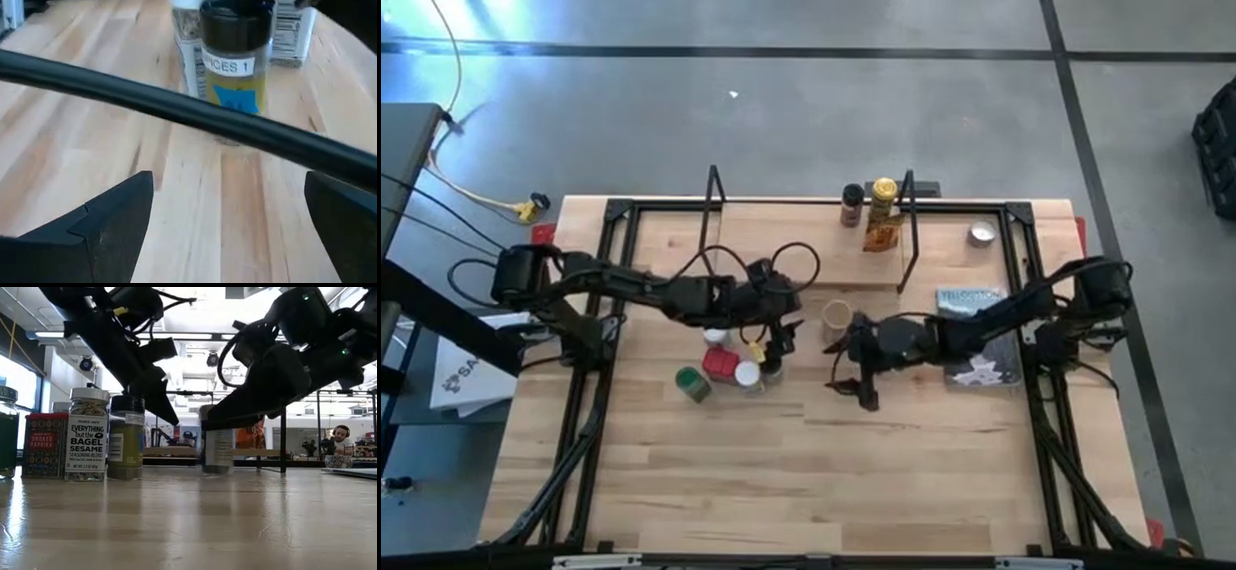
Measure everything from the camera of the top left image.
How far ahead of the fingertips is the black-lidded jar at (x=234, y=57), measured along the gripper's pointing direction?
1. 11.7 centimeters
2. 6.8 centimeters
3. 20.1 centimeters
2.
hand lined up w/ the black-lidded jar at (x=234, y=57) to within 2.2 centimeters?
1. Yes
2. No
2.
